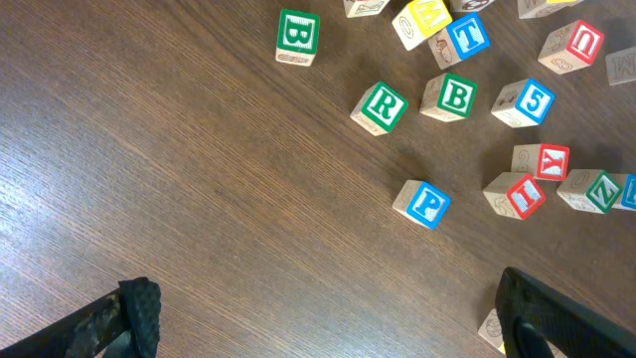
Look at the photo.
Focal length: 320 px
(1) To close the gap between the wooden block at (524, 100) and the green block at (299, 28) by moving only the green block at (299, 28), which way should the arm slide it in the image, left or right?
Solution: right
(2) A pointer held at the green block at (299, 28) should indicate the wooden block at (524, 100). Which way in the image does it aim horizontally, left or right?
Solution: right
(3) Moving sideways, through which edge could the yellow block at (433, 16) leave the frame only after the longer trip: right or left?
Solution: left
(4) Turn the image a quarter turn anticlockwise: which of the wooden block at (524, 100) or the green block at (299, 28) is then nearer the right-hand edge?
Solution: the wooden block
